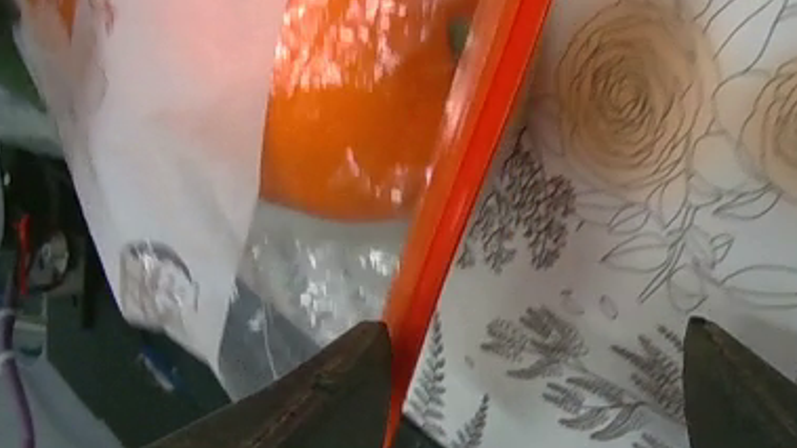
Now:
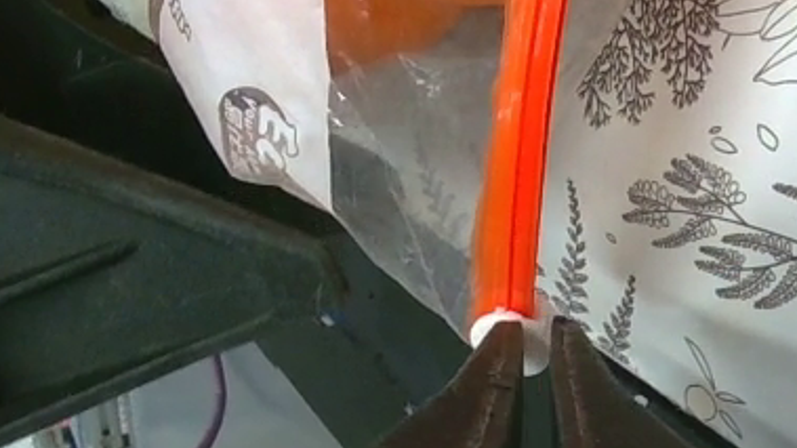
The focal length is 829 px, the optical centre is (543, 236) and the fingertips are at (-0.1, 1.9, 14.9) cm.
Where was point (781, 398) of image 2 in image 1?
out of view
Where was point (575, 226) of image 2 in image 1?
[436, 345]
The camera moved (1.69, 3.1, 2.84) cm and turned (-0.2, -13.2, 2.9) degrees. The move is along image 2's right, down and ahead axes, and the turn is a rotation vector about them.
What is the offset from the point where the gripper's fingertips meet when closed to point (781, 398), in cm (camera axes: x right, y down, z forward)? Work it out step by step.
Match in image 1: out of view, so can't triangulate
Depth ≈ 15.4 cm
Right of the camera = (x - centre x) · depth / focal length = (781 - 543) · 15.4 / 829 = 4.4 cm
Down from the camera = (y - centre y) · depth / focal length = (398 - 236) · 15.4 / 829 = 3.0 cm
Offset = (right, down, depth) - fingertips = (4.4, 3.0, 15.4) - (-0.1, 1.9, 14.9) = (4.5, 1.1, 0.5) cm
Between the fingers? maybe
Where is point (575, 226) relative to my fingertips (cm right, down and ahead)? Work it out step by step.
Match in image 1: (436, 345)
Lens distortion: small
Without the rotation = (436, 345) rotated by (0.2, 13.2, -2.9) degrees = (633, 342)
Shift in y = 342 - 226 = 116 px
Pixels from centre = 342 - 236 = 106 px
Depth = (focal length · move down - pixels from centre · move ahead) / shift = (829 · 3.1 - 106 · 2.84) / 116 = (2569.9 - 301.04) / 116 = 2268.86 / 116 = 19.6 cm
Right of the camera = (x - centre x) · depth / focal length = (575 - 543) · 19.6 / 829 = 0.8 cm
Down from the camera = (y - centre y) · depth / focal length = (226 - 236) · 19.6 / 829 = -0.2 cm
Offset = (right, down, depth) - fingertips = (0.8, -0.2, 19.6) - (-0.1, 1.9, 14.9) = (0.9, -2.1, 4.7) cm
Between the fingers? no
